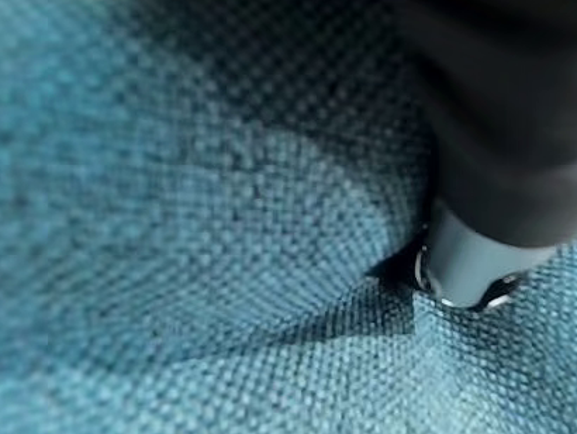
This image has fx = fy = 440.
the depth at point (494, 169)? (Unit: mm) 64 millimeters.
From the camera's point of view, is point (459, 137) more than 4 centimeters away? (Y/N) Y.
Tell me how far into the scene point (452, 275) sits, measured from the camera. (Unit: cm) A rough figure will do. 8 centimeters.
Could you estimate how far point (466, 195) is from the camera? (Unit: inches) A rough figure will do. 3 inches.
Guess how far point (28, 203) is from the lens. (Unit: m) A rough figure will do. 0.06 meters.
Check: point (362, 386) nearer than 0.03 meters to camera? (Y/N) N.
